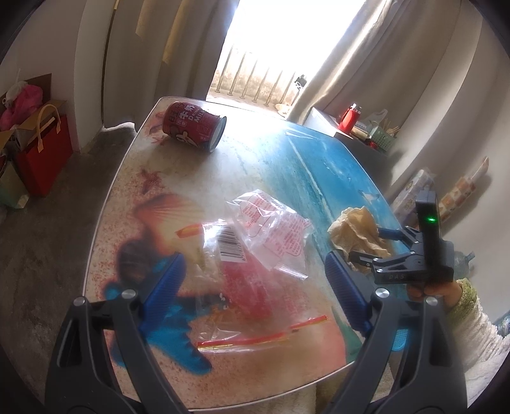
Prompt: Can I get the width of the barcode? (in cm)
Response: 2.0

